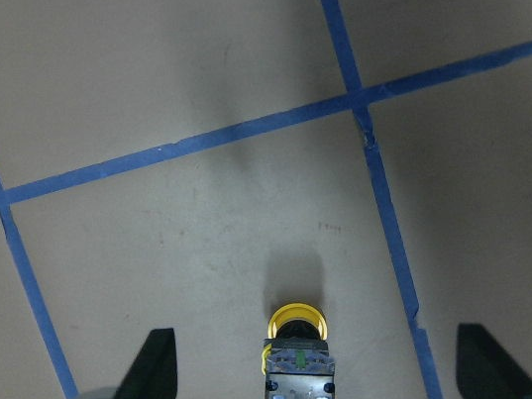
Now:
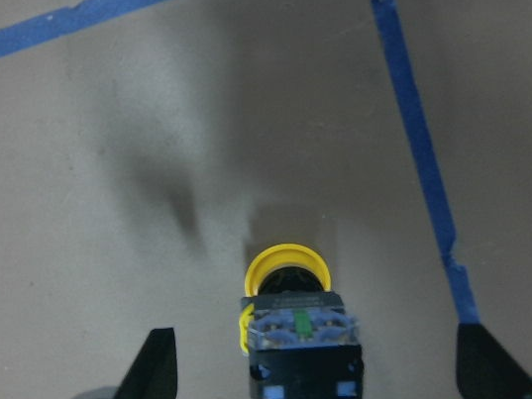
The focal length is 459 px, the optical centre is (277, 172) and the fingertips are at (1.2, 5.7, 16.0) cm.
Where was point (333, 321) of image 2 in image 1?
[319, 359]
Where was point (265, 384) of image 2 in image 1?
[273, 394]
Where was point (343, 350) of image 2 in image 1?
[323, 377]
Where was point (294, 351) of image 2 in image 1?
[293, 375]
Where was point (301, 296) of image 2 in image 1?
[302, 341]
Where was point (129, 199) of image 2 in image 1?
[196, 265]
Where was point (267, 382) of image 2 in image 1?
[275, 393]
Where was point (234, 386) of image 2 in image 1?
out of view
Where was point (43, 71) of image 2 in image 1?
[151, 181]
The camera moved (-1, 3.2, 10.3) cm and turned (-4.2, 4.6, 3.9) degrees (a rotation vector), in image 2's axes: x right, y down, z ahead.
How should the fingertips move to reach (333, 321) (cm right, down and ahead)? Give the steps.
Match in image 1: (319, 359)
Lens distortion: small
Without the rotation = (319, 359) rotated by (4.2, -4.6, -3.9) degrees = (293, 318)
Shift in x = 293 - 333 = -40 px
Pixels from centre = 293 - 277 = 16 px
Depth = (focal length × move right - pixels from centre × move ahead) / shift = (459 × (-1) - 16 × 10.3) / (-40) = (-459 - 164.8) / (-40) = -623.8 / (-40) = 15.6 cm
Right of the camera = (x - centre x) × depth / focal length = (333 - 277) × 15.6 / 459 = 1.9 cm
Down from the camera = (y - centre y) × depth / focal length = (321 - 172) × 15.6 / 459 = 5.1 cm
Offset = (right, down, depth) - fingertips = (1.9, 5.1, 15.6) - (1.2, 5.7, 16.0) = (0.7, -0.6, -0.4) cm
If I closed now, would that point be between the fingertips? yes
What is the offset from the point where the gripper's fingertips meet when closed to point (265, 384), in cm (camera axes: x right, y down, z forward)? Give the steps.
Match in image 1: (273, 394)
Lens distortion: small
Without the rotation = (273, 394) rotated by (4.2, -4.6, -3.9) degrees = (250, 355)
Shift in y = 355 - 384 = -29 px
Pixels from centre = 355 - 172 = 183 px
Depth = (focal length × move down - pixels from centre × move ahead) / shift = (459 × 3.2 - 183 × 10.3) / (-29) = (1468.8 - 1884.9) / (-29) = -416.1 / (-29) = 14.3 cm
Right of the camera = (x - centre x) × depth / focal length = (265 - 277) × 14.3 / 459 = -0.4 cm
Down from the camera = (y - centre y) × depth / focal length = (384 - 172) × 14.3 / 459 = 6.6 cm
Offset = (right, down, depth) - fingertips = (-0.4, 6.6, 14.3) - (1.2, 5.7, 16.0) = (-1.6, 0.9, -1.7) cm
If I closed now, would that point be between the fingertips? yes
